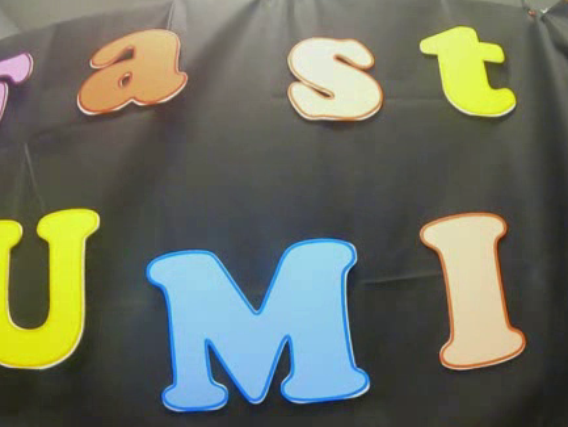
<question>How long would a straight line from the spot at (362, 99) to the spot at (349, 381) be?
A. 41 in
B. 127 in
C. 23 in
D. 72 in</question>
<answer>C. 23 in</answer>
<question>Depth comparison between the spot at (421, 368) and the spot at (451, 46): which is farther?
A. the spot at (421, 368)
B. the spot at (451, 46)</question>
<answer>B. the spot at (451, 46)</answer>
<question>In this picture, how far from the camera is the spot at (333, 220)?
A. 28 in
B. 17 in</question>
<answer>A. 28 in</answer>
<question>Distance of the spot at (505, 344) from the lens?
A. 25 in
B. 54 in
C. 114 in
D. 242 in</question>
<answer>A. 25 in</answer>
